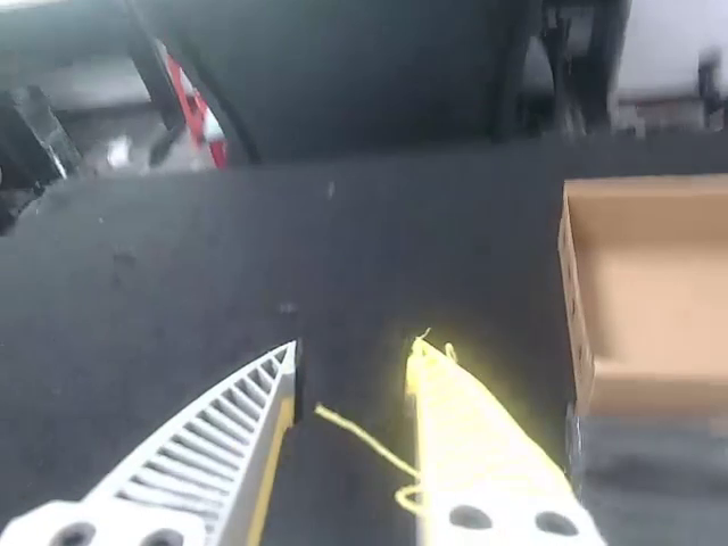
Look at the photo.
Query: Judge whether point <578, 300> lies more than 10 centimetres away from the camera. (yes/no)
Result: yes
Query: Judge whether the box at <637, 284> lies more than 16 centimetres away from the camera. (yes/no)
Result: yes
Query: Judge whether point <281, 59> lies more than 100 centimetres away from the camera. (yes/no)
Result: no
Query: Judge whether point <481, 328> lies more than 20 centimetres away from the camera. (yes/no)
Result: yes
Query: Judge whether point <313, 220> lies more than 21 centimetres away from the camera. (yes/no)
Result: yes
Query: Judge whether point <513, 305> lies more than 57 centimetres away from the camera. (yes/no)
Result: no
